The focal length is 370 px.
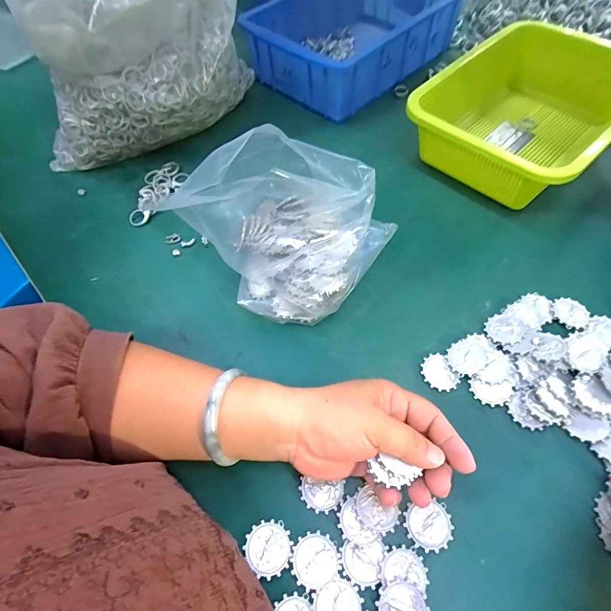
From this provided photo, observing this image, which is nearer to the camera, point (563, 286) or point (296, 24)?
point (563, 286)

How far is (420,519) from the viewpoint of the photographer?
268 mm

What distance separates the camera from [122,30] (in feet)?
1.187

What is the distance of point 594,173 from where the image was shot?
44.0 cm

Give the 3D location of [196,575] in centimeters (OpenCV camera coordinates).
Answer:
(-5.6, 13.9, 18.9)

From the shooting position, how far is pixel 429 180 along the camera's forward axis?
455 millimetres

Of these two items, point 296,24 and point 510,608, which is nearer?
point 510,608

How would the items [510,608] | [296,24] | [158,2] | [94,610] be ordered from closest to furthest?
[94,610] → [510,608] → [158,2] → [296,24]

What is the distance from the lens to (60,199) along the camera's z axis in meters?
0.463

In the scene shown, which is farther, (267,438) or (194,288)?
(194,288)

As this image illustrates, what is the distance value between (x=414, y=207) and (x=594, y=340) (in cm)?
21.9

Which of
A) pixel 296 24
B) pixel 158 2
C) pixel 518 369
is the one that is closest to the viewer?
pixel 518 369

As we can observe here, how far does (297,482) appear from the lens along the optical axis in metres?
0.284

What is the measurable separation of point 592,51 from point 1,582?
689 mm

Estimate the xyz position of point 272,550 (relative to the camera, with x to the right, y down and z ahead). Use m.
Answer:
(-0.023, 0.174, 0.262)

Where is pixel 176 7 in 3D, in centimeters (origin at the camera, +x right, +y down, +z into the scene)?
(-12.8, -29.5, 36.6)

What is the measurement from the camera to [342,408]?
0.237 metres

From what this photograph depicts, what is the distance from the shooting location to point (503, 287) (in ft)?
1.215

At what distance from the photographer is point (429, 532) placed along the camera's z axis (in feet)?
0.863

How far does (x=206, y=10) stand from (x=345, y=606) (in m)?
0.568

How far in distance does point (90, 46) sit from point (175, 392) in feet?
1.163

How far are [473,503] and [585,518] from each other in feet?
0.249

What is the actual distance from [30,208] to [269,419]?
1.425 ft
